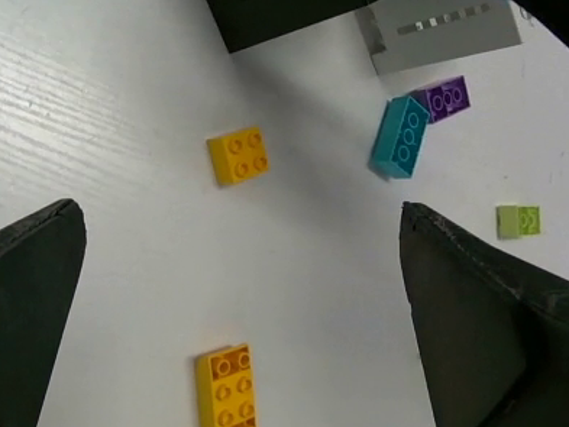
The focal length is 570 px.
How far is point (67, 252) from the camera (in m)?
0.14
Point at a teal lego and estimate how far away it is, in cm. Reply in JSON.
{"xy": [401, 136], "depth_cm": 47.9}
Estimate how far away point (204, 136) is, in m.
0.38
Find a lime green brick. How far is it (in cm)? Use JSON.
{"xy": [507, 213], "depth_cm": 58.8}
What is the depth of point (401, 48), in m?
0.47
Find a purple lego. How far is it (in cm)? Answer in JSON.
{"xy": [446, 97], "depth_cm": 52.2}
